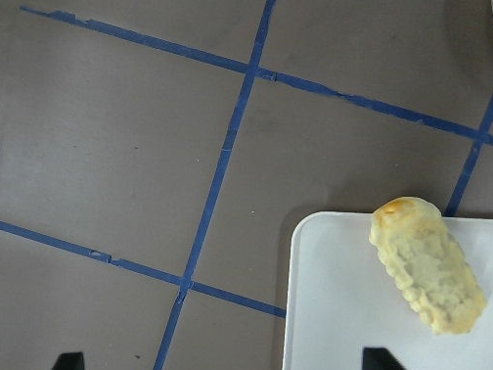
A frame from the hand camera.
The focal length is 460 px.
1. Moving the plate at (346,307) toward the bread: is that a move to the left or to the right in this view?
right
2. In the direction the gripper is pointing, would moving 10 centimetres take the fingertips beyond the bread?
Nope.
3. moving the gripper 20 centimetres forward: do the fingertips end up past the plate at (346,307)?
Nope.
